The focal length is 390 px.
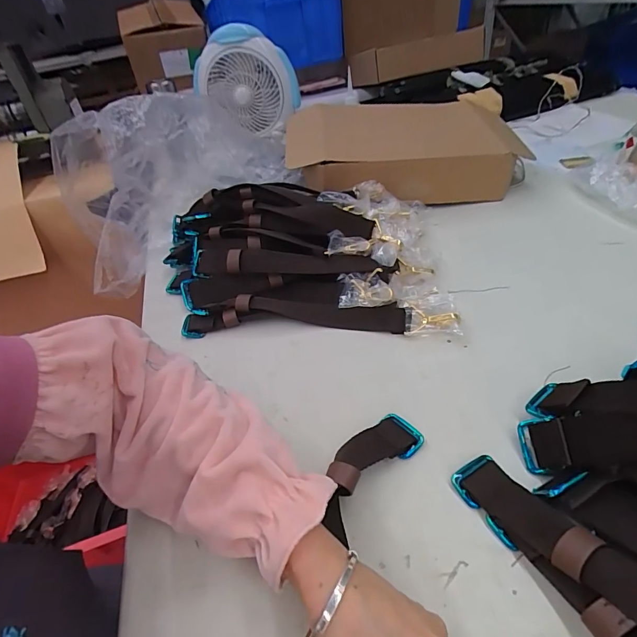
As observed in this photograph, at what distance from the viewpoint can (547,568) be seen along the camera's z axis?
10.41 inches

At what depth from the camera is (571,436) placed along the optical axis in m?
0.30

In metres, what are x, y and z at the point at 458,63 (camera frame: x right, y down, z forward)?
(0.391, -0.711, 1.087)

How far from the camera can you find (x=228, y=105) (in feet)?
3.21

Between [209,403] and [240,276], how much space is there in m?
0.28

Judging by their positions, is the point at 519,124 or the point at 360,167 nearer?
the point at 360,167

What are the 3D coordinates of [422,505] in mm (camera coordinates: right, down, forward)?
(85, 152, 317)

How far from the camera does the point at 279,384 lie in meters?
0.44

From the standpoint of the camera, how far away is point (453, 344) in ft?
1.48

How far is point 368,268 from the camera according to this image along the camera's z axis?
526 mm

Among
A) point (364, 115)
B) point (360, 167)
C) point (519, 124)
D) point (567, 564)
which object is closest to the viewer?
point (567, 564)

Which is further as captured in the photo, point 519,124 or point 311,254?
point 519,124

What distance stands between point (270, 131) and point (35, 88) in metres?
0.51

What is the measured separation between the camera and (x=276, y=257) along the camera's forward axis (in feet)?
1.76

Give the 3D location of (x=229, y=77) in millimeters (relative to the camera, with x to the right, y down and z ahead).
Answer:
(-211, -571, 924)

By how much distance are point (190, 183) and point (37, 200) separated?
0.32 meters

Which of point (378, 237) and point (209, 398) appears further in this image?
point (378, 237)

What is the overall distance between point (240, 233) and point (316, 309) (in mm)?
168

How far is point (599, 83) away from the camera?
1024mm

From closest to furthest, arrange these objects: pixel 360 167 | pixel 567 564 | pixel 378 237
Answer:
1. pixel 567 564
2. pixel 378 237
3. pixel 360 167

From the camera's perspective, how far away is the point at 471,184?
692mm

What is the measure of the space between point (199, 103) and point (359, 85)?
2.637 ft

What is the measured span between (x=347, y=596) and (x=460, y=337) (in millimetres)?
309
